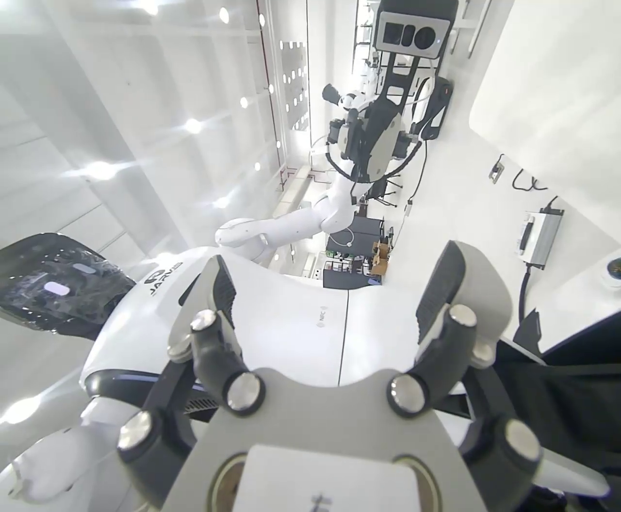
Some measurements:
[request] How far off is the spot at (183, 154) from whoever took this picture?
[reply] Maybe 4.548 metres.
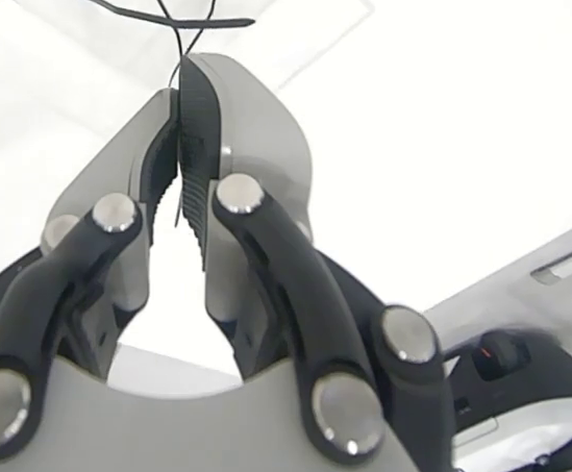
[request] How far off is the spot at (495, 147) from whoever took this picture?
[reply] Maybe 0.265 metres.
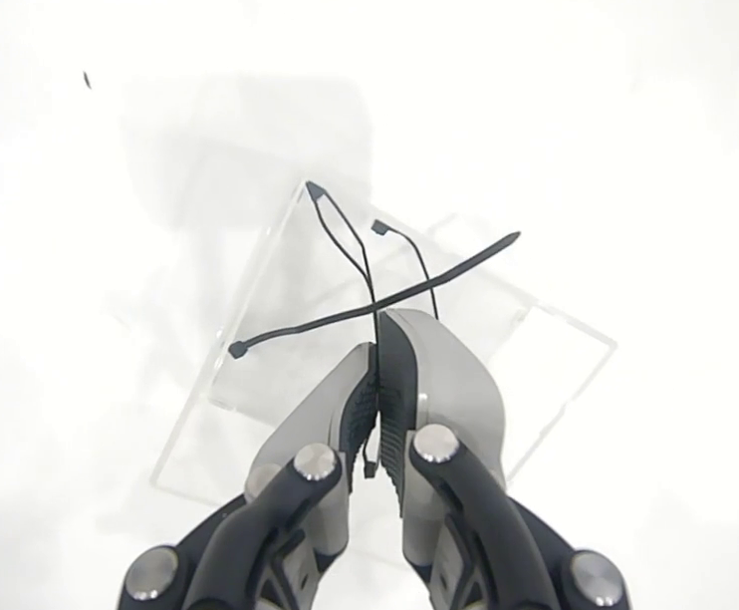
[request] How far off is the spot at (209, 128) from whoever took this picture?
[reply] Maybe 0.127 metres.
